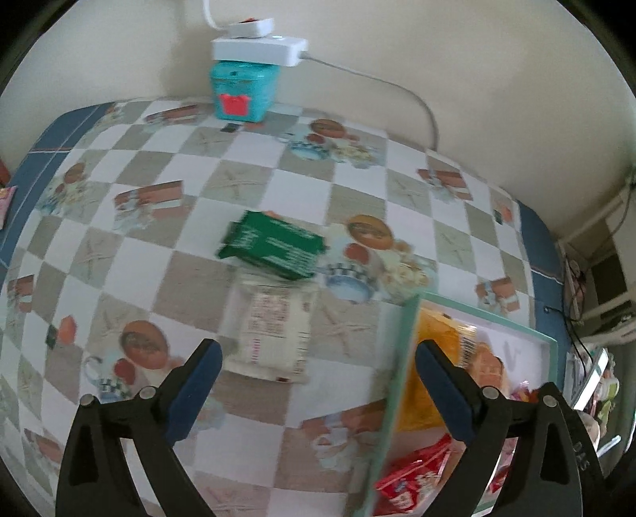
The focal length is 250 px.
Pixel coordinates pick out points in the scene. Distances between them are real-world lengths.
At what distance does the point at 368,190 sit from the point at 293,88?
204 millimetres

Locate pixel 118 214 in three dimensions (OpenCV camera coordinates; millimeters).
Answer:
(-219, -65, 198)

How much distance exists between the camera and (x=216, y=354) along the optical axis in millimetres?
100

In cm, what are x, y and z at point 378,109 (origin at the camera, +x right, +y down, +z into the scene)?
(9.3, -24.9, 30.3)

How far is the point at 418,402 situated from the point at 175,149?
1.255ft

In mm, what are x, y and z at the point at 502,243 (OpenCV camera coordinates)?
(289, -46, 298)

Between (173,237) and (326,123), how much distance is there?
0.258m

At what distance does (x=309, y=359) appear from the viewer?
191 mm

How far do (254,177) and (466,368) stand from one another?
281mm

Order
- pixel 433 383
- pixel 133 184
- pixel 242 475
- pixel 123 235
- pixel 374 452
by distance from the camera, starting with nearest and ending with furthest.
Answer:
1. pixel 433 383
2. pixel 242 475
3. pixel 374 452
4. pixel 123 235
5. pixel 133 184

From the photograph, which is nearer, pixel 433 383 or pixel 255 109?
pixel 433 383

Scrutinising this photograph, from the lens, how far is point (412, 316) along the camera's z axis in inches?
7.76

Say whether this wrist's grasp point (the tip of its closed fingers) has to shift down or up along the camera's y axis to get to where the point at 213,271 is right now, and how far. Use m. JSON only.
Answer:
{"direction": "up", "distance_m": 0.037}

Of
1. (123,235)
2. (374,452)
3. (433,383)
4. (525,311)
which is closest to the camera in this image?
(433,383)

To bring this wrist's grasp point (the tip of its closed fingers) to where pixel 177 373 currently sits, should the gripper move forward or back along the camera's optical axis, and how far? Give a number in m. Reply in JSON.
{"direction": "back", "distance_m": 0.055}

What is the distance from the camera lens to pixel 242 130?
0.275m

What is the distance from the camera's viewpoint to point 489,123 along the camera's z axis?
261mm

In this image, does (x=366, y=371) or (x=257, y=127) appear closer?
(x=366, y=371)

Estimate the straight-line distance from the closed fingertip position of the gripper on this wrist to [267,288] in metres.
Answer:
0.075

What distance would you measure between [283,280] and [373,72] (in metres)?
0.306

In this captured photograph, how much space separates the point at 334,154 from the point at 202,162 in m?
0.163

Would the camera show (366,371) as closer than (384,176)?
Yes

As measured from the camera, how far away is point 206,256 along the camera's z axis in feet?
0.671

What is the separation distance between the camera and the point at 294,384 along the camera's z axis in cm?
18.1

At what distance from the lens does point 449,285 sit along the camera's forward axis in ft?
0.805

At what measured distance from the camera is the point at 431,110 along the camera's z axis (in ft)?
0.920

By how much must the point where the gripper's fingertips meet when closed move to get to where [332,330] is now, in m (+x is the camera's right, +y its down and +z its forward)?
(0.014, 0.014, 0.073)
